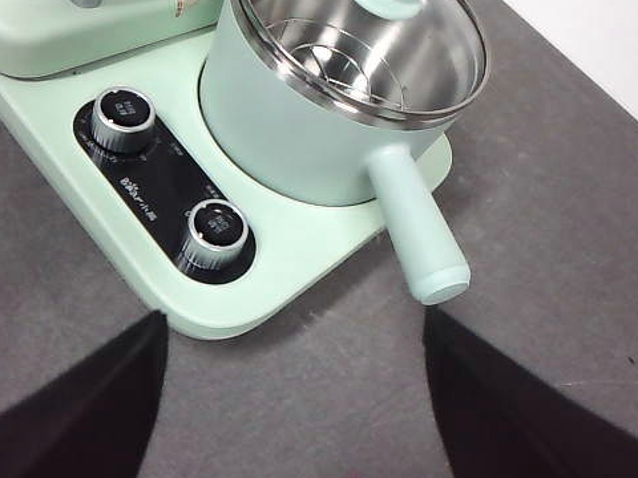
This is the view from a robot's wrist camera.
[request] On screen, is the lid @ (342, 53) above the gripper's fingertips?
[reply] yes
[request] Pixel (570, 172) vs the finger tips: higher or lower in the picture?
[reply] higher
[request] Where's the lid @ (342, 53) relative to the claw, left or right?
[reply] right
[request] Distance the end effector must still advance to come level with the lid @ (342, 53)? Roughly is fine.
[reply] 31 cm
